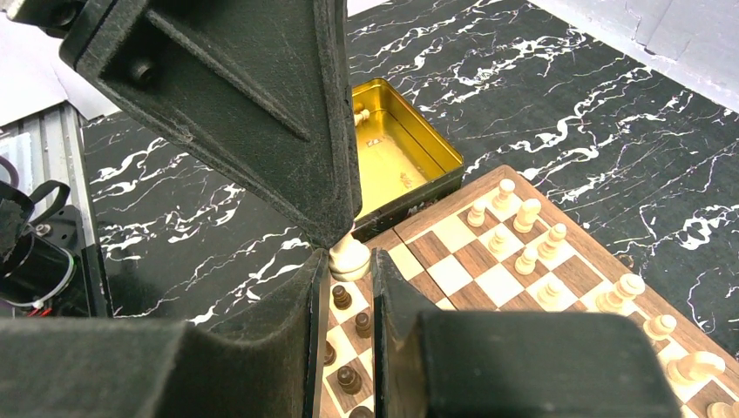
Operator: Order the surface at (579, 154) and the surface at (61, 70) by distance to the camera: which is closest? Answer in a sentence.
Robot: Comparing how far the surface at (579, 154) and the surface at (61, 70) are from the camera, the nearer is the surface at (579, 154).
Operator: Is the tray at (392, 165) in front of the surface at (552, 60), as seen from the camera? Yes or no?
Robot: yes
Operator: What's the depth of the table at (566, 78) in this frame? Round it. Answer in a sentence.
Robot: The range from the camera to the table at (566, 78) is 50 cm.
